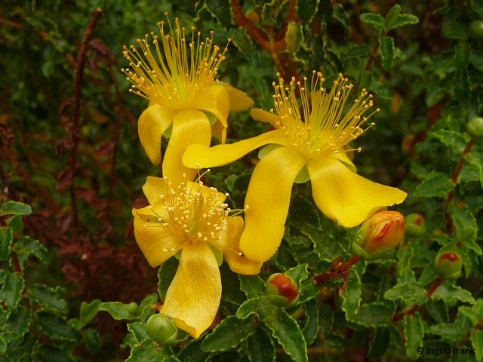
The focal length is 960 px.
gripper opening for the yellow flower at pixel (x=302, y=161) - 0.036 metres
the yellow petal at pixel (x=269, y=203) maximum length - 0.021 metres
the yellow petal at pixel (x=269, y=203) physical width - 0.008 metres
farther target (the reddish stem at pixel (x=78, y=108), the yellow flower at pixel (x=302, y=161)) - the reddish stem
the cluster of stamens at pixel (x=321, y=114) width across - 0.019 metres
